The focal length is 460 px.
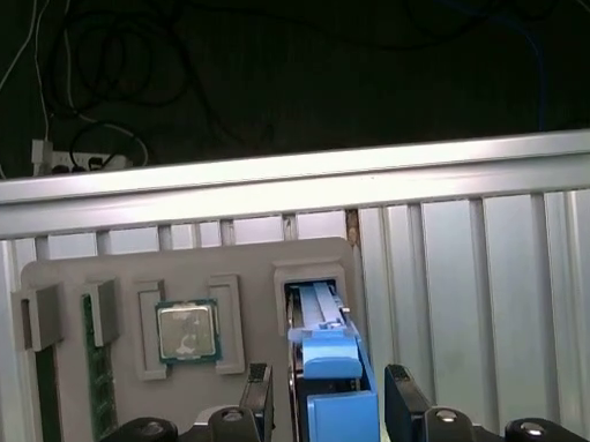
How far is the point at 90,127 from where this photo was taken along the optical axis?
1.133 metres

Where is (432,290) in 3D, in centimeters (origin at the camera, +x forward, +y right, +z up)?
(29.2, 8.8, -4.4)

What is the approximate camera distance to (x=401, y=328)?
29.3cm

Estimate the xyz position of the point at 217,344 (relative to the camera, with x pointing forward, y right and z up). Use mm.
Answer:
(275, -46, -74)

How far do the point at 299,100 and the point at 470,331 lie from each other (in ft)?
2.962

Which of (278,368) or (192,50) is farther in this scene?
(192,50)

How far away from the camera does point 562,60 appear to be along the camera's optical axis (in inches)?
43.37

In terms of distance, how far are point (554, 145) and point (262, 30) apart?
954 millimetres

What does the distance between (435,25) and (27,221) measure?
42.21 inches

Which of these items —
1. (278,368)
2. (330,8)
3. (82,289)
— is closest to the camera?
(82,289)

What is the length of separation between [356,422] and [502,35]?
120.4 cm

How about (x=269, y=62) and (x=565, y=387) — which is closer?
(x=565, y=387)

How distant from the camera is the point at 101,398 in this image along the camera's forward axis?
10.64 inches

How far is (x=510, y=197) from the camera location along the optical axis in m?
0.288

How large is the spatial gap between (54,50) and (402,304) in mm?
1174

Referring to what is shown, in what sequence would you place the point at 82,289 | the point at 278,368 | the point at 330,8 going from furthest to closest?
the point at 330,8, the point at 278,368, the point at 82,289

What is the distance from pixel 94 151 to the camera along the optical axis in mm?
1134

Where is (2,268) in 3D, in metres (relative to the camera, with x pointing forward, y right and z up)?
(0.294, -0.187, -0.030)

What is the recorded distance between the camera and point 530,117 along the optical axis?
1.109m

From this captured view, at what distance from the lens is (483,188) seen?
28.8cm

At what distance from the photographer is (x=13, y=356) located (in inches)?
11.67

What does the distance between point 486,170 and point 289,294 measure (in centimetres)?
15.0

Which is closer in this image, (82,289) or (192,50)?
(82,289)
